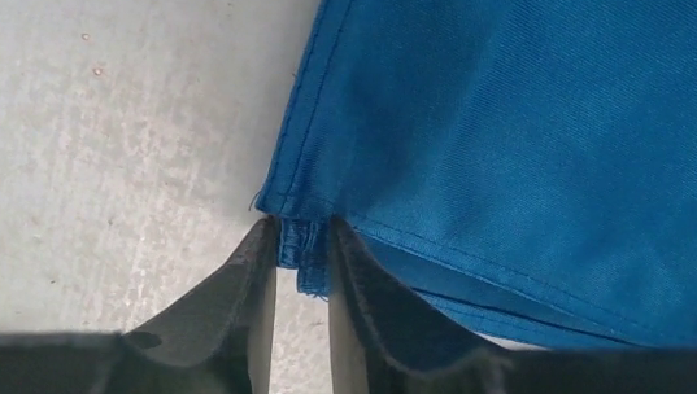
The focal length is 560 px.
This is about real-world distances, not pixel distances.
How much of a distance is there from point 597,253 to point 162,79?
123 millimetres

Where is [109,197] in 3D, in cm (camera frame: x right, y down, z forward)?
(-6.3, 0.0, 14.4)

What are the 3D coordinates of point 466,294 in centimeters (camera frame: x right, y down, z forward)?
(3.3, 2.7, 16.2)

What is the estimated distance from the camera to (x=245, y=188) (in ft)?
0.475

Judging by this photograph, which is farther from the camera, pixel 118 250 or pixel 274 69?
pixel 118 250

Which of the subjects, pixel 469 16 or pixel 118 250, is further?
pixel 118 250

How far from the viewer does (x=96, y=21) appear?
119mm

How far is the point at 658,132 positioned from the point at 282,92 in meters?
0.092

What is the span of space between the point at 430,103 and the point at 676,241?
3.21 inches

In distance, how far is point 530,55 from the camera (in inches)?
5.05

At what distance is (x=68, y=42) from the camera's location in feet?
0.397

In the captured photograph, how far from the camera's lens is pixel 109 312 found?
0.165m

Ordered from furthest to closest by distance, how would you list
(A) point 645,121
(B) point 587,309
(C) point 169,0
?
1. (B) point 587,309
2. (A) point 645,121
3. (C) point 169,0

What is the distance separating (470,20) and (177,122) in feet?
0.237

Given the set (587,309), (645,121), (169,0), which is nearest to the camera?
(169,0)

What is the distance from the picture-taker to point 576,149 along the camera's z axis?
14.2 centimetres

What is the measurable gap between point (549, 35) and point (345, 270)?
0.230 ft

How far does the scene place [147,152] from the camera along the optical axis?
0.450 feet

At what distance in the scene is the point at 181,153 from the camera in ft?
0.453

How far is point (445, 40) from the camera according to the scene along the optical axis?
12.5 cm

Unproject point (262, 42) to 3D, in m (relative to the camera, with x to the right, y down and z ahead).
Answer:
(-0.020, -0.035, 0.125)

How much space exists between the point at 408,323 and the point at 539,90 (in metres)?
0.075
